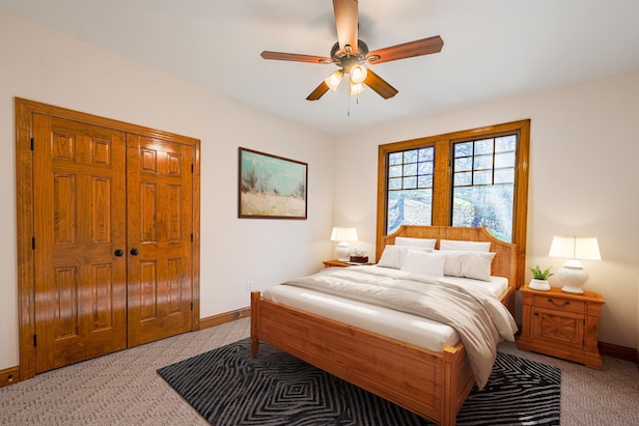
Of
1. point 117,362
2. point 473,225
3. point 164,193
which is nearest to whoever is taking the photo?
point 117,362

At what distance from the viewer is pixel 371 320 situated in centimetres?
195

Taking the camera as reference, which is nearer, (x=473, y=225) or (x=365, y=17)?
(x=365, y=17)

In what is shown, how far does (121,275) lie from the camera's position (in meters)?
2.78

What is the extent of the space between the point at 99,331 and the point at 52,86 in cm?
211

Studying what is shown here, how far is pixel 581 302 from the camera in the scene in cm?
263

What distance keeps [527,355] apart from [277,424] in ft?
8.19

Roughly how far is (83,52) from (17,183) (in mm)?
1235

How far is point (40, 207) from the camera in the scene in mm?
2333

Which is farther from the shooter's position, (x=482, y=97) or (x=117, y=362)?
(x=482, y=97)

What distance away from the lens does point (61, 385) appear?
2.22m

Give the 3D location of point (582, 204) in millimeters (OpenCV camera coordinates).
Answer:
(2747, -87, 3037)

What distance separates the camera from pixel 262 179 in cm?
402

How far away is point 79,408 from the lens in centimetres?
195

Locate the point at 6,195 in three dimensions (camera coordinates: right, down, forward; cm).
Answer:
(-233, -13, 220)

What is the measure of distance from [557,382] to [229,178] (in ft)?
12.3

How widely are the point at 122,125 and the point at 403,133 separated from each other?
352cm

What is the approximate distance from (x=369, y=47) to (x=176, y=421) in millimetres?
3128

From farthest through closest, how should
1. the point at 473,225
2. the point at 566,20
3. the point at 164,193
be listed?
the point at 473,225 → the point at 164,193 → the point at 566,20

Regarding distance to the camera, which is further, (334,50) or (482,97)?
(482,97)

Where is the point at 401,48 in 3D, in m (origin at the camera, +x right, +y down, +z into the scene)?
(0.55, -1.10, 1.96)

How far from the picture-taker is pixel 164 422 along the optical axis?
1.85 meters

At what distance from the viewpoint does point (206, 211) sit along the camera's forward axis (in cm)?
343
